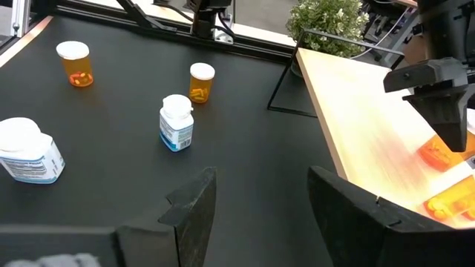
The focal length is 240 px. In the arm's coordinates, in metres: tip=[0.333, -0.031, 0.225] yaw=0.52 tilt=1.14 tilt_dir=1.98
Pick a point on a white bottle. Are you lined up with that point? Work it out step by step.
White bottle: at (32, 162)
Where the gripper would land if lowered vertically: below the picture
Error right in the picture ≈ -0.213 m
Error up in the picture ≈ 0.106 m
Picture right, in the arm's axes = (cos(yaw), sin(yaw)) = (cos(0.52), sin(0.52)) = (0.868, 0.497)
Picture up, in the arm's axes = (-sin(yaw), cos(yaw)) = (-0.497, 0.868)
Move = error right · picture right + error up · picture up = -0.213 · (0.868, 0.497) + 0.106 · (-0.497, 0.868) = (-0.238, -0.014) m
Target = tip + move = (0.333, -0.031) + (-0.238, -0.014) = (0.095, -0.045) m
Distance to move = √((-0.238)² + (-0.014)²) = 0.238 m
Lined up (within 0.02 m)? 0.238 ≥ 0.02, so no
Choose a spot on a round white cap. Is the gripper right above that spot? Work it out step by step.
Round white cap: at (202, 70)
Where the gripper would land if lowered vertically: below the picture
Error right in the picture ≈ -0.044 m
Error up in the picture ≈ 0.333 m
Picture right, in the arm's axes = (cos(yaw), sin(yaw)) = (cos(0.52), sin(0.52)) = (0.868, 0.497)
Picture up, in the arm's axes = (-sin(yaw), cos(yaw)) = (-0.497, 0.868)
Move = error right · picture right + error up · picture up = -0.044 · (0.868, 0.497) + 0.333 · (-0.497, 0.868) = (-0.204, 0.267) m
Target = tip + move = (0.333, -0.031) + (-0.204, 0.267) = (0.129, 0.236) m
Distance to move = √((-0.204)² + 0.267²) = 0.336 m
Lined up (within 0.02 m)? 0.336 ≥ 0.02, so no
